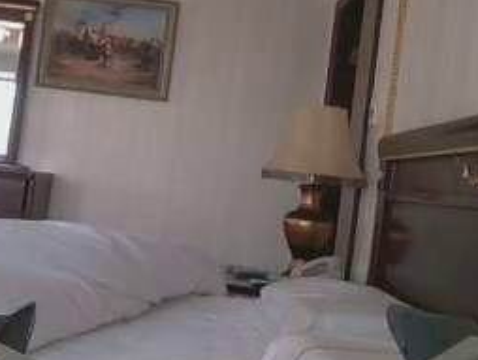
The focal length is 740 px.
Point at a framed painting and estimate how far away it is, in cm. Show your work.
Pixel: (104, 44)
Opposite edges: (42, 36), (171, 51)
Apparent size = √((171 - 42)² + (51 - 36)²) = 130 px
Real size ≈ 75.9 cm
Distance from the camera = focal length · real size / apparent size = 740 · 75.9 / 130 = 432.0 cm
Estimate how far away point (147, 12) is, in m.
4.310
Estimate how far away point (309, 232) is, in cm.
294.0
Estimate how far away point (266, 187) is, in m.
4.255
